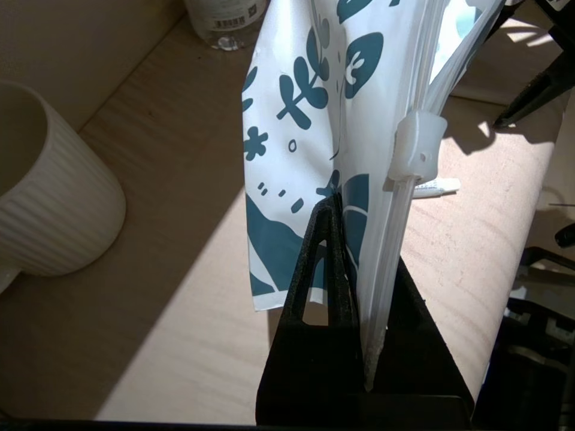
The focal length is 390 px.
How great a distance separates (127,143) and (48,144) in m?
0.11

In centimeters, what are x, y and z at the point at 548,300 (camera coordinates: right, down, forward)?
(50.3, 16.4, 72.1)

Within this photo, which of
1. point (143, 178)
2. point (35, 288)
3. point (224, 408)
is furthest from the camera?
point (143, 178)

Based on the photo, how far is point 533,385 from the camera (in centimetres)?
69.3

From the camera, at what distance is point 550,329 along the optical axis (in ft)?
2.42

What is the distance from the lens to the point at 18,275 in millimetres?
266

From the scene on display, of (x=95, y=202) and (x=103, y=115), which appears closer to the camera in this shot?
(x=95, y=202)

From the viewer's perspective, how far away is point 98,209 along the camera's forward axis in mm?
253

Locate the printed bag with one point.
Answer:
(309, 120)

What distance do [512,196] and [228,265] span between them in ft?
0.71

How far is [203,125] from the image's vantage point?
31.8 cm

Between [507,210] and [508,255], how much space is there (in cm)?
3.4

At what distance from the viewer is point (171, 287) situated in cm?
26.1

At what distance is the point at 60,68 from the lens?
0.939ft

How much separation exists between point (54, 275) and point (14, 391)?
0.07 metres

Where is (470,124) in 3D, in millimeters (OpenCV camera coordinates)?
(148, -74, 310)

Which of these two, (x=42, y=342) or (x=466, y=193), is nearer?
(x=42, y=342)

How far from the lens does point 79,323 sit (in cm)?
25.2
